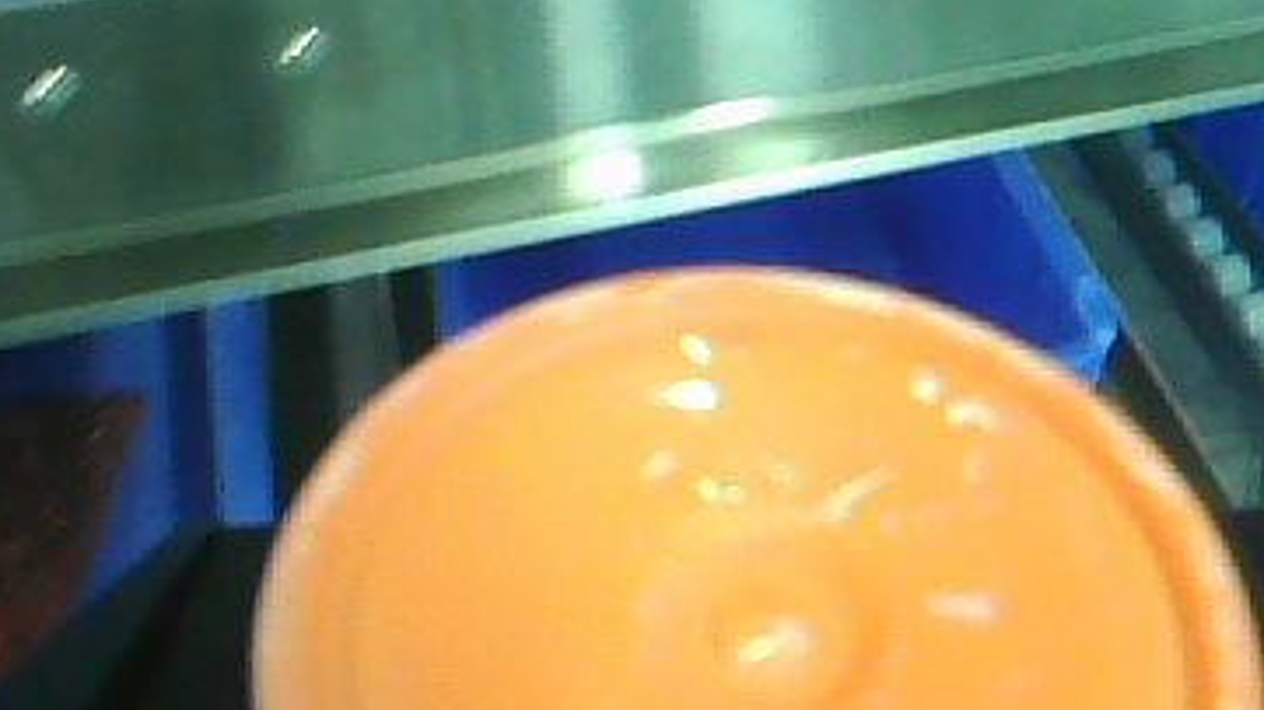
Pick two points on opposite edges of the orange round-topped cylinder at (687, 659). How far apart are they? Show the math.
Actual size ~ 4.9 cm
Endpoints: (253, 659), (1262, 659)
Size in the image = 1262 - 253 = 1009 px
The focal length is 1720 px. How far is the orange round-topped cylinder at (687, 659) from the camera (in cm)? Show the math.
Distance from the camera = focal length * actual size / size in the image = 1720 * 4.9 / 1009 = 8.4 cm
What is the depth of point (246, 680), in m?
0.095
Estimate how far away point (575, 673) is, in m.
0.082
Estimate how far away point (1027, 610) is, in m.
0.085
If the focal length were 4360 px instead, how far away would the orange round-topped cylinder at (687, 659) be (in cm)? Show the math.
Distance from the camera = focal length * actual size / size in the image = 4360 * 4.9 / 1009 = 21.2 cm
